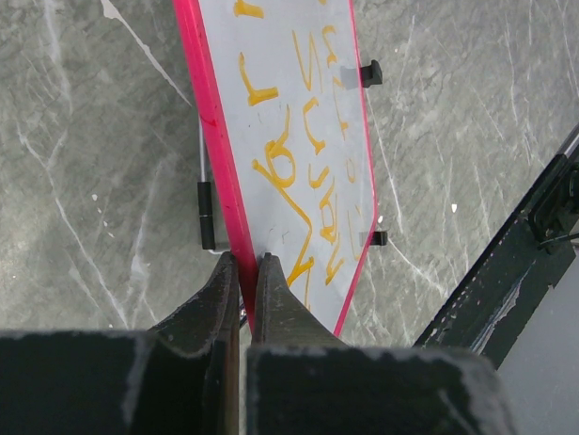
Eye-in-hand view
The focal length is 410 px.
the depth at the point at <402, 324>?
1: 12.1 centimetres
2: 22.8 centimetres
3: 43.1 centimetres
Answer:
3: 43.1 centimetres
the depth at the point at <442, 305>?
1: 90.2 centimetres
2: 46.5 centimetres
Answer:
2: 46.5 centimetres
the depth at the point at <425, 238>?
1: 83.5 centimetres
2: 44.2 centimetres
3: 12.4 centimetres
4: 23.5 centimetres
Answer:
2: 44.2 centimetres
